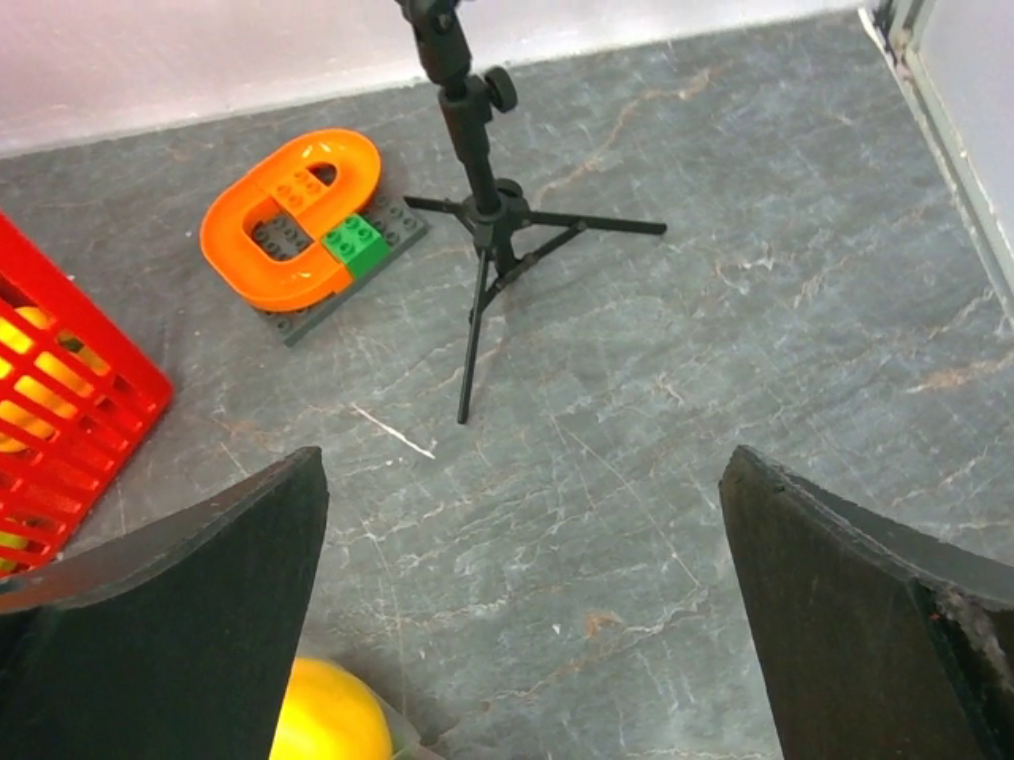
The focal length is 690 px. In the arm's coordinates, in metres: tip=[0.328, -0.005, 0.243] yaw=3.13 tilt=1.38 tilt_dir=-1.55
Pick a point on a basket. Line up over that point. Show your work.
Basket: at (13, 395)
Going straight down, the gripper lands at: (595, 625)
Error right in the image ≈ -0.279 m
Error up in the image ≈ 0.097 m
Image right, in the arm's axes = (cos(yaw), sin(yaw)) = (cos(3.13), sin(3.13)) = (-1.000, 0.012)
Image up, in the arm's axes = (-sin(yaw), cos(yaw)) = (-0.012, -1.000)
Move = error right × image right + error up × image up = -0.279 × (-1.000, 0.012) + 0.097 × (-0.012, -1.000) = (0.278, -0.100) m
Target = tip + move = (0.328, -0.005) + (0.278, -0.100) = (0.606, -0.105) m
Length of the move = √(0.278² + (-0.100)²) = 0.295 m
Lined up already (within 0.02 m)? 0.295 ≥ 0.02, so no
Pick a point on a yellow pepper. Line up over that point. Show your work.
Yellow pepper: at (56, 402)
Going straight down, the gripper lands at: (595, 625)
Error right in the image ≈ -0.295 m
Error up in the image ≈ 0.114 m
Image right, in the arm's axes = (cos(yaw), sin(yaw)) = (cos(3.13), sin(3.13)) = (-1.000, 0.012)
Image up, in the arm's axes = (-sin(yaw), cos(yaw)) = (-0.012, -1.000)
Move = error right × image right + error up × image up = -0.295 × (-1.000, 0.012) + 0.114 × (-0.012, -1.000) = (0.294, -0.118) m
Target = tip + move = (0.328, -0.005) + (0.294, -0.118) = (0.622, -0.123) m
Length of the move = √(0.294² + (-0.118)²) = 0.317 m
Lined up already (within 0.02 m)? 0.317 ≥ 0.02, so no
